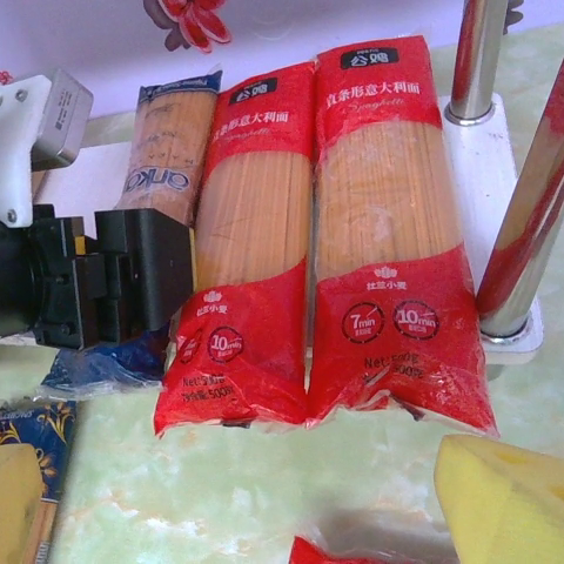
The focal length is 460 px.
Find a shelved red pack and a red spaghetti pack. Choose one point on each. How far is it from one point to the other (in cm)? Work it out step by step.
Shelved red pack: at (396, 320), depth: about 21.1 cm
Red spaghetti pack: at (237, 369), depth: about 22.6 cm
Gap across the image: about 7.7 cm
Depth gap = 22.6 - 21.1 = 1.5 cm
Straight-line distance = sqrt(gap across the image^2 + depth gap^2) = sqrt(7.7^2 + 1.5^2) = 7.8 cm
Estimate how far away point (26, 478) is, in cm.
8.9
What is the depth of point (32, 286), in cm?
19.9
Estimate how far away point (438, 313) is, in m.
0.21
